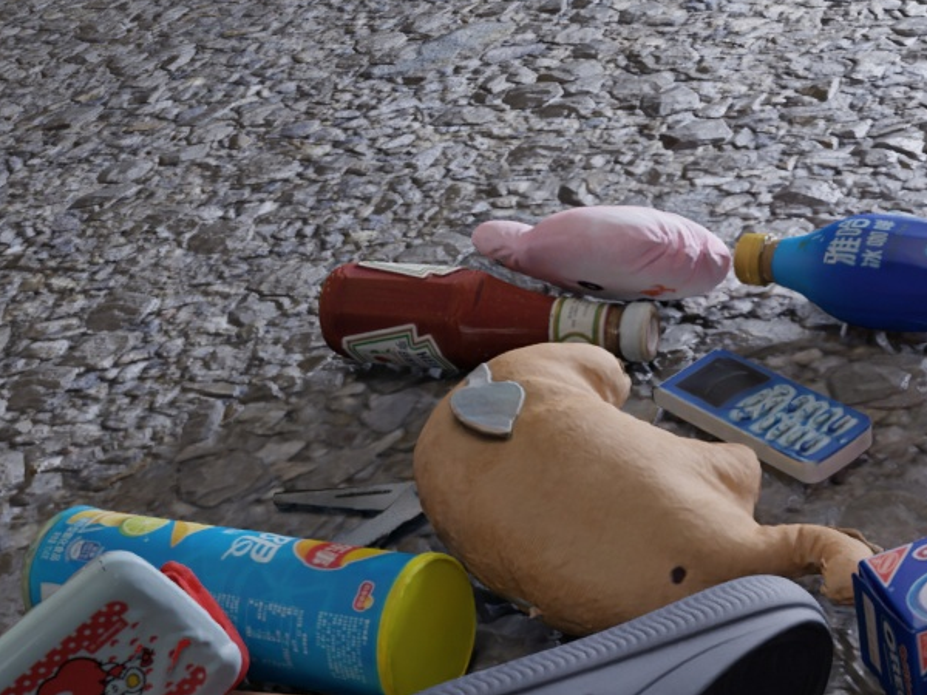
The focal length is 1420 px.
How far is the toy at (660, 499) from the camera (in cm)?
64.4
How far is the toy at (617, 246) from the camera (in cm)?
85.5
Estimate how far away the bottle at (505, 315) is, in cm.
84.1
